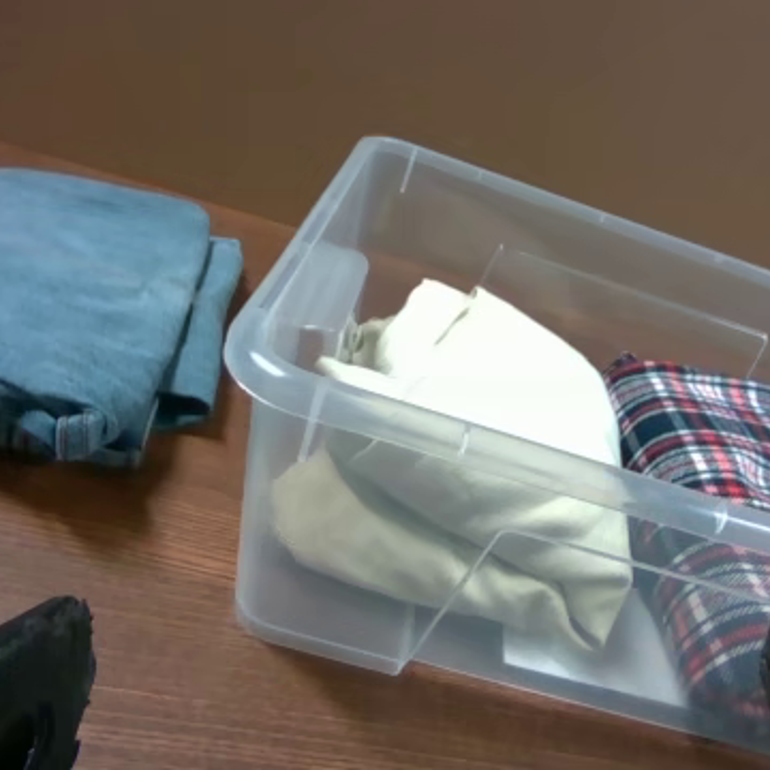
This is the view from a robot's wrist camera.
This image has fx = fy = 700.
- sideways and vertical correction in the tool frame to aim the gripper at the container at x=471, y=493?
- right: 1 centimetre, down: 5 centimetres
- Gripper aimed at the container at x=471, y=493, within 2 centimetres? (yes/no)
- no
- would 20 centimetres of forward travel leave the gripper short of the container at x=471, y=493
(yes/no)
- no
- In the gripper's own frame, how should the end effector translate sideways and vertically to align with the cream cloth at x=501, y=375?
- right: 3 centimetres, down: 8 centimetres
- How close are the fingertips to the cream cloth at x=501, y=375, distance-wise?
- 26 centimetres
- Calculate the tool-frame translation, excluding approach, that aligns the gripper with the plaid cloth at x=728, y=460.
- right: 15 centimetres, down: 12 centimetres
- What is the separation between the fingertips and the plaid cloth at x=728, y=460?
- 30 centimetres
